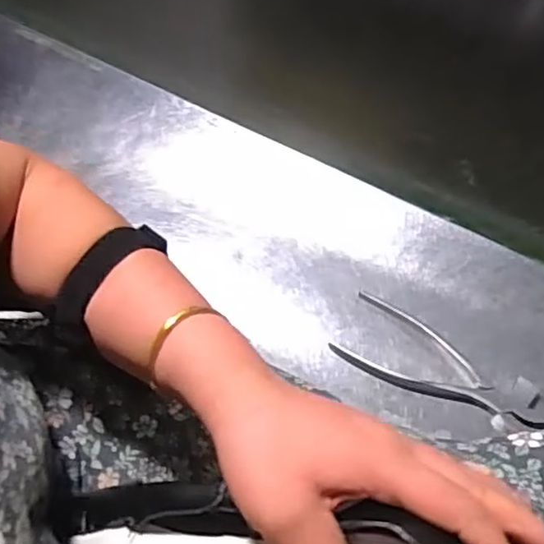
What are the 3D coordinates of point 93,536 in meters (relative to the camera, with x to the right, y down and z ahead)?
(-0.101, 0.148, 0.379)

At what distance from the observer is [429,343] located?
58.5 centimetres

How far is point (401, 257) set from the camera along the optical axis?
0.622 meters

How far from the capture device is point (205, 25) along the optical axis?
91.1 cm

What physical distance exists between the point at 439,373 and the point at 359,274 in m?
0.112

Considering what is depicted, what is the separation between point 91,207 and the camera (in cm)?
39.5

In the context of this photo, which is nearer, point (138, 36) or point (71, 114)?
point (71, 114)

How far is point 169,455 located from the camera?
1.463ft

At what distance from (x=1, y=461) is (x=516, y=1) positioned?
0.816 metres

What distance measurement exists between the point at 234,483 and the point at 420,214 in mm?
398

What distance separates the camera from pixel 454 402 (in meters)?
0.564

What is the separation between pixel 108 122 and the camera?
685 millimetres

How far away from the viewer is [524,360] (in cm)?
57.8

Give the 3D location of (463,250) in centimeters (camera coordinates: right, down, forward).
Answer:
(18.0, -2.1, 62.1)

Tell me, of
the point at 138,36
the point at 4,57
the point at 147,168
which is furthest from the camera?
the point at 138,36

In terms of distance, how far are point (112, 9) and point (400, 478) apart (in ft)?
2.691

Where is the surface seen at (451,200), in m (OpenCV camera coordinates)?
(0.187, -0.075, 0.684)

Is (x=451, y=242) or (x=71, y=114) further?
(x=71, y=114)

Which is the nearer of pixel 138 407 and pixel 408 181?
pixel 138 407

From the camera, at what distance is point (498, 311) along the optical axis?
1.978 ft

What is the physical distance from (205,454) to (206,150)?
33.8 centimetres

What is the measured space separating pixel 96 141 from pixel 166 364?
41.5 cm

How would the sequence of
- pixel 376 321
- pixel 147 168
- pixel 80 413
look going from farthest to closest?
pixel 147 168
pixel 376 321
pixel 80 413
